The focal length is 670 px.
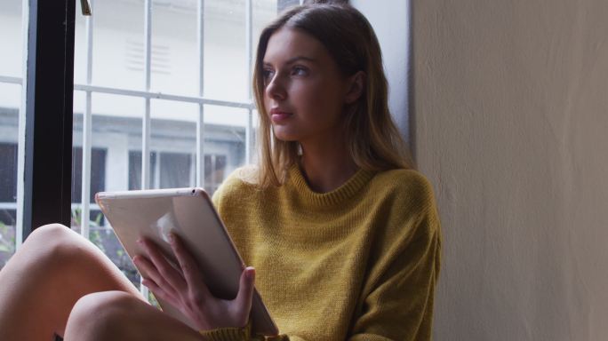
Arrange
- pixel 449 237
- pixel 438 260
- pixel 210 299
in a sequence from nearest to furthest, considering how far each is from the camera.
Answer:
pixel 210 299
pixel 438 260
pixel 449 237

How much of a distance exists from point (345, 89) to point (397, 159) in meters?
0.17

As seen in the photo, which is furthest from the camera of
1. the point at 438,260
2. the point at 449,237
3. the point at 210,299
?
the point at 449,237

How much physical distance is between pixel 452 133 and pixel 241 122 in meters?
0.49

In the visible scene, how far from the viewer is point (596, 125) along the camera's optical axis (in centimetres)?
165

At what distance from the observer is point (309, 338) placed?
1.10 meters

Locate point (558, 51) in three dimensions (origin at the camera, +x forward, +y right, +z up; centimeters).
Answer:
(158, 60, 28)

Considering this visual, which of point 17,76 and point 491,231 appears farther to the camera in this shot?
point 491,231

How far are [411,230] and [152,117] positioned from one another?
653 millimetres

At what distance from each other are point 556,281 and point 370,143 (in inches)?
24.3

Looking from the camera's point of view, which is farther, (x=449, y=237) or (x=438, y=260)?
(x=449, y=237)

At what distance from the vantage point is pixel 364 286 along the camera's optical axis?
1114 mm

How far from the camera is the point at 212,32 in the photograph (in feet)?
5.06

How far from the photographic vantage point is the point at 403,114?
4.54 ft

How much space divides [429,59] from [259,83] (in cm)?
37

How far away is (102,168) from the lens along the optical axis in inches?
54.2

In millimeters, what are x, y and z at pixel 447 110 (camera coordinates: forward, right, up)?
(1414, 303, 127)

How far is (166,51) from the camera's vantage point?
1.49m

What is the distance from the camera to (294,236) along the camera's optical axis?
123 cm

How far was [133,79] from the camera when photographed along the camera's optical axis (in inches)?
56.3

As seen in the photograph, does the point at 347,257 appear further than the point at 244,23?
No

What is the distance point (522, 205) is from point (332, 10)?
2.09 ft

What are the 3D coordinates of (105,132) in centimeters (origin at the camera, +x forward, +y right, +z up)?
(139, -41, 8)
